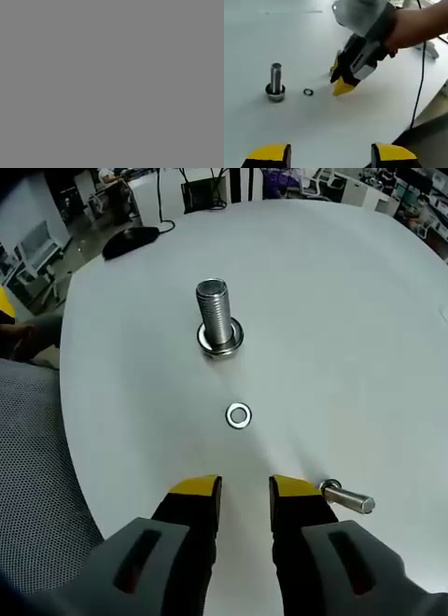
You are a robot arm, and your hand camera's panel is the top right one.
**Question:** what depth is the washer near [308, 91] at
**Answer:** 32.7 cm

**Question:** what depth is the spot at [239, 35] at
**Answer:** 41.6 cm

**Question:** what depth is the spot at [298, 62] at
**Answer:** 39.0 cm

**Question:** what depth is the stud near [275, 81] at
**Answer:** 26.4 cm

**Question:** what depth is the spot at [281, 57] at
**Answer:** 38.8 cm

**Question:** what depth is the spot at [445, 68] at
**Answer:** 60.3 cm

